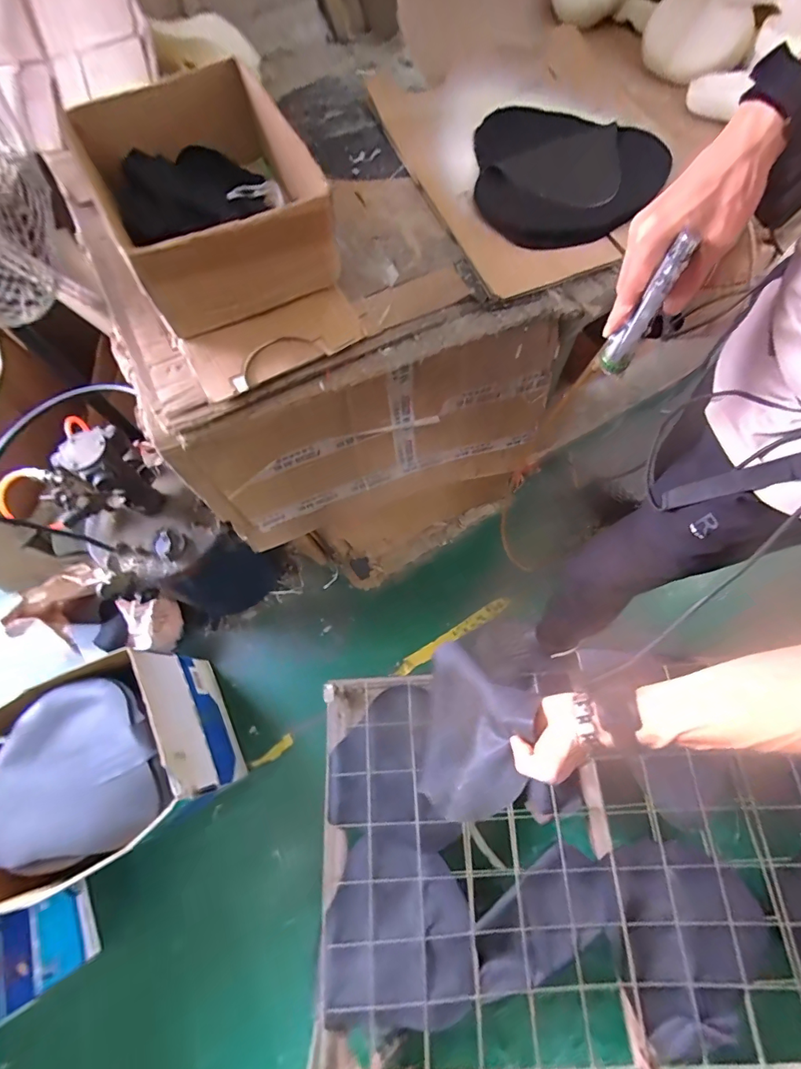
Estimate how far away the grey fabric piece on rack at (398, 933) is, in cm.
88.3
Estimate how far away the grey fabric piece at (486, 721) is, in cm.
57.7
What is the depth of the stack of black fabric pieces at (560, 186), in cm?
77.7
